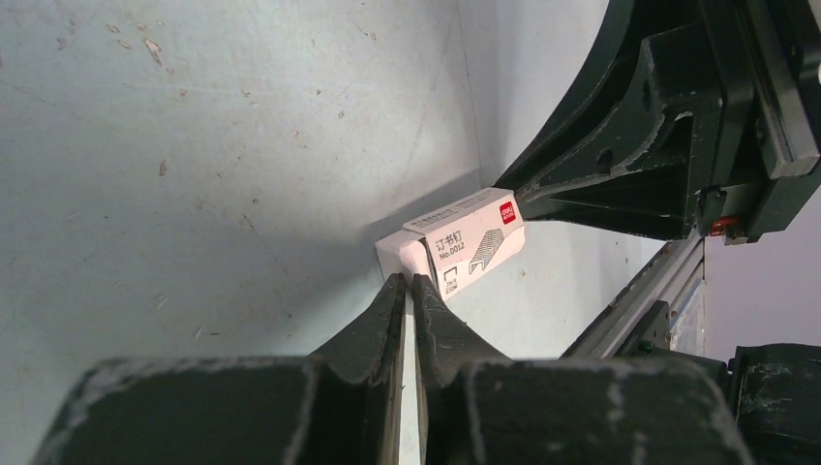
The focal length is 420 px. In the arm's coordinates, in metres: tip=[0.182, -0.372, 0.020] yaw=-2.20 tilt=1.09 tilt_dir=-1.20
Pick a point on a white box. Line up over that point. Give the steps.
White box: at (448, 246)
Spot straight below the gripper: (382, 279)
Error right in the image ≈ 0.016 m
Error up in the image ≈ 0.013 m
Image right, in the arm's axes = (cos(yaw), sin(yaw)) = (cos(-2.20), sin(-2.20)) = (-0.589, -0.808)
Image up, in the arm's axes = (-sin(yaw), cos(yaw)) = (0.808, -0.589)
Move = error right × image right + error up × image up = 0.016 × (-0.589, -0.808) + 0.013 × (0.808, -0.589) = (0.001, -0.021) m
Goal = tip + move = (0.182, -0.372) + (0.001, -0.021) = (0.183, -0.393) m
Distance to move = √(0.001² + (-0.021)²) = 0.021 m
Lined up already (within 0.02 m)? 0.021 ≥ 0.02, so no
